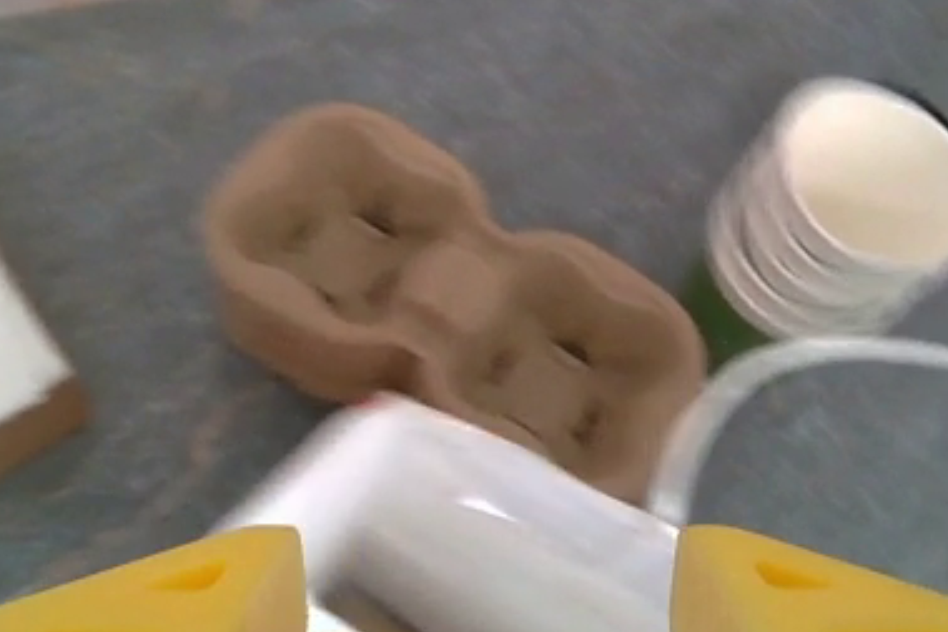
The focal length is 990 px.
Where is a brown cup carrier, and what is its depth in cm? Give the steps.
Position in the image: (367, 267)
Edge pixels: (227, 178), (657, 449)
Span in pixels = sqrt((657 - 227)**2 + (449 - 178)**2) = 508 px
Real span ~ 20.7 cm
Depth = focal length * real span / span in pixels = 990 * 20.7 / 508 = 40.3 cm
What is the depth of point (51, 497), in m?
0.435
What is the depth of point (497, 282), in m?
0.413
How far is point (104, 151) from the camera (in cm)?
52.8
